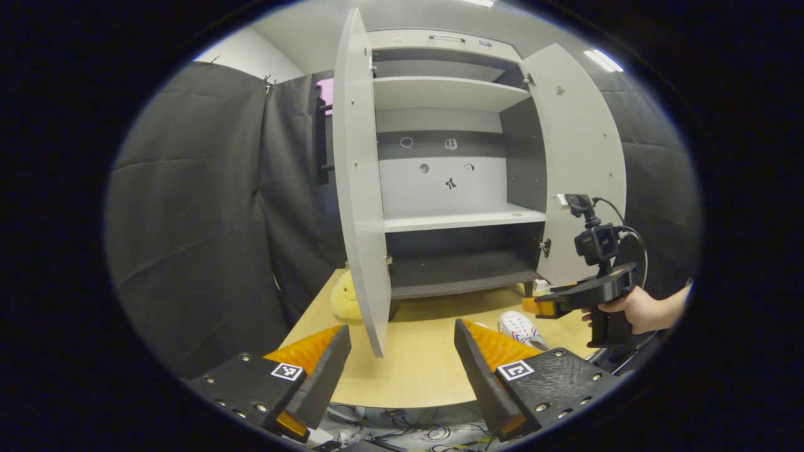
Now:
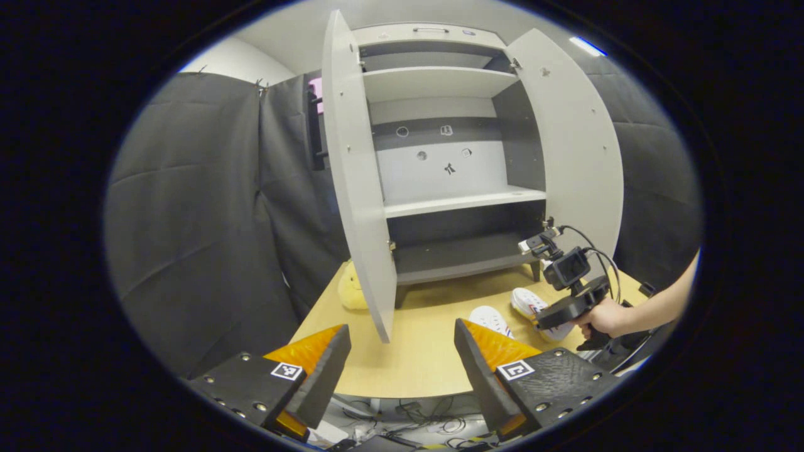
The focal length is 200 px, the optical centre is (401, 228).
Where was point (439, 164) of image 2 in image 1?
[440, 178]
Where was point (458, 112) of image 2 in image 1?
[465, 125]
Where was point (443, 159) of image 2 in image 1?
[445, 173]
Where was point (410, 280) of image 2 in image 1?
[404, 294]
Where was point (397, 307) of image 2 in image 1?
[390, 319]
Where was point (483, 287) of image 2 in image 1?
[475, 305]
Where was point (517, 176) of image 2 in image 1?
[517, 195]
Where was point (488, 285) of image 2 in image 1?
[480, 304]
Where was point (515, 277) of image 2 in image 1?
[507, 295]
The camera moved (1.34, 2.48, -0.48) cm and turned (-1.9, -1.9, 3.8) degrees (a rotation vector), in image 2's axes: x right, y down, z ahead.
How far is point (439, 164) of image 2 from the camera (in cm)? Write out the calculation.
In image 1: (440, 178)
Lens distortion: too large to triangulate
Depth by eye ≈ 64.3 cm
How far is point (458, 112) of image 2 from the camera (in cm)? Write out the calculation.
In image 1: (465, 125)
Lens distortion: too large to triangulate
Depth by eye ≈ 59.3 cm
